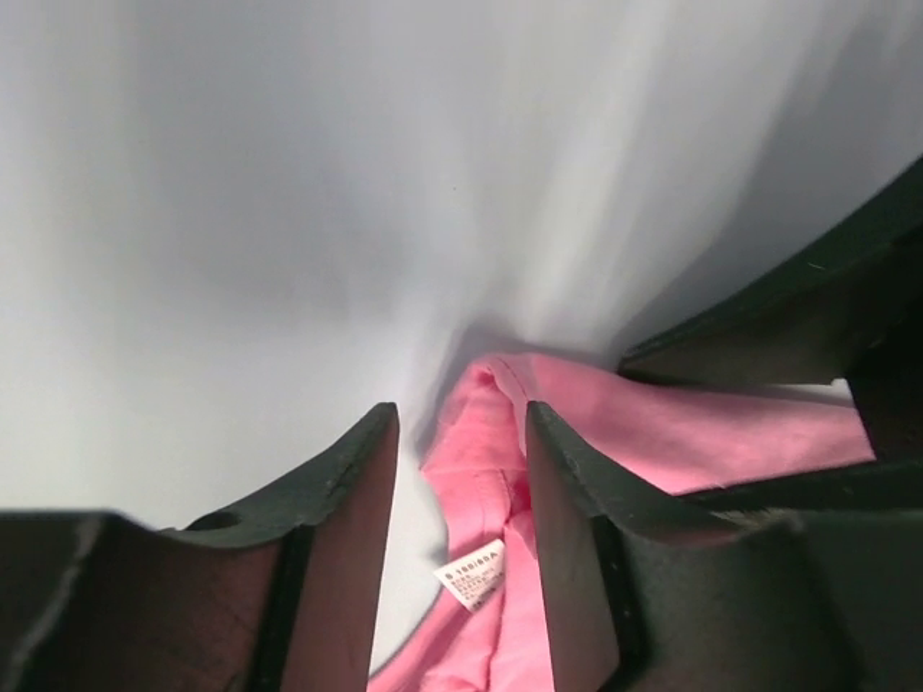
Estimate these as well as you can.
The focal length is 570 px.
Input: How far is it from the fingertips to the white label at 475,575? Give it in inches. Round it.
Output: Estimated at 4 inches.
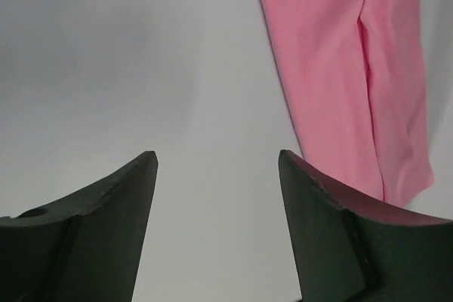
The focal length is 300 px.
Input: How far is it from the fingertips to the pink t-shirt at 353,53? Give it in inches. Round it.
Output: Estimated at 9 inches.
